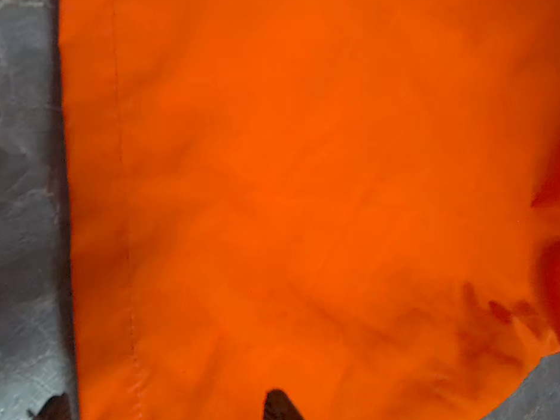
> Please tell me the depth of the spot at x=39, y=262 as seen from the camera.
Approximately 12.0cm
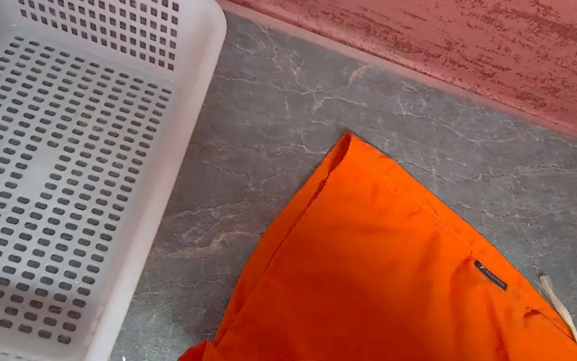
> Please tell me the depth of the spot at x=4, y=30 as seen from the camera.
Approximately 41.4cm
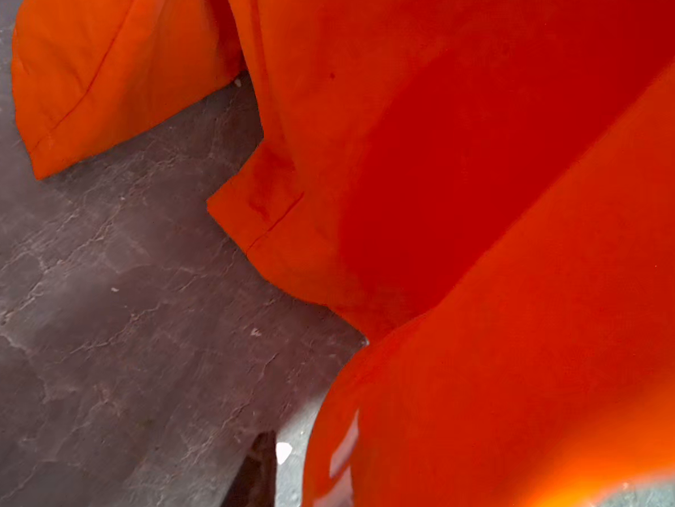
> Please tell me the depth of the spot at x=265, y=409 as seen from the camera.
Approximately 20.9cm
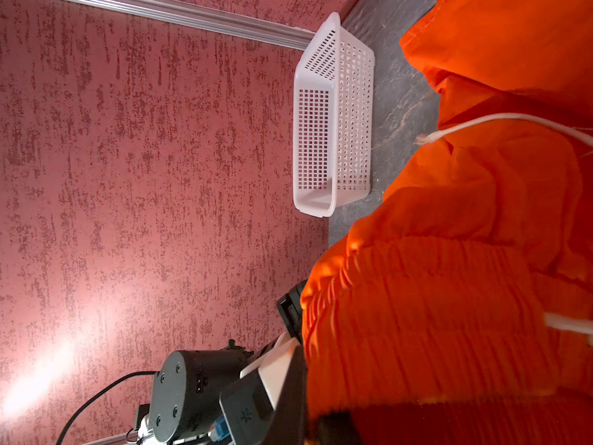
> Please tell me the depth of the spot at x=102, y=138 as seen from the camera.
Approximately 61.2cm
